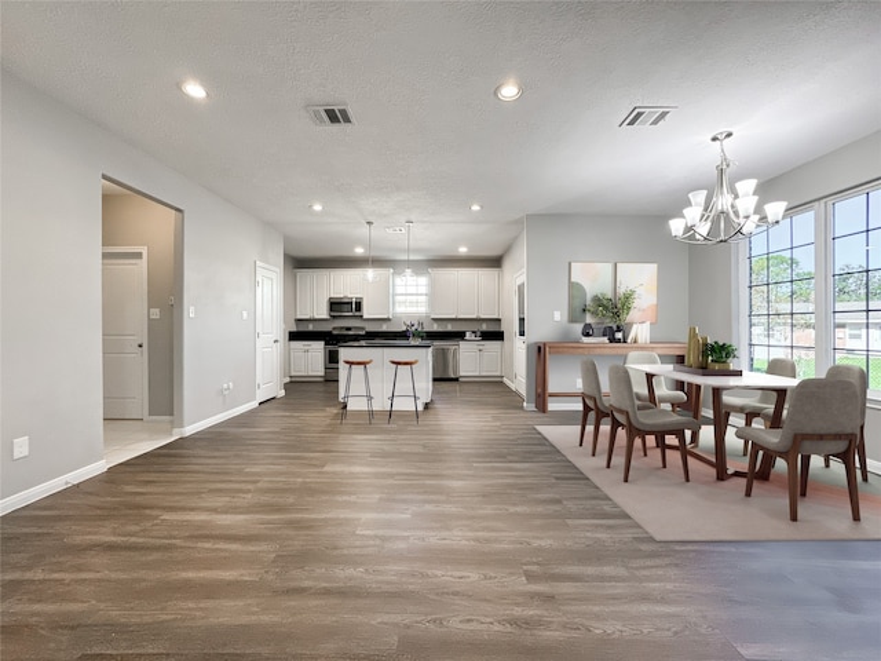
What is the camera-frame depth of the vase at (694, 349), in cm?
369.9
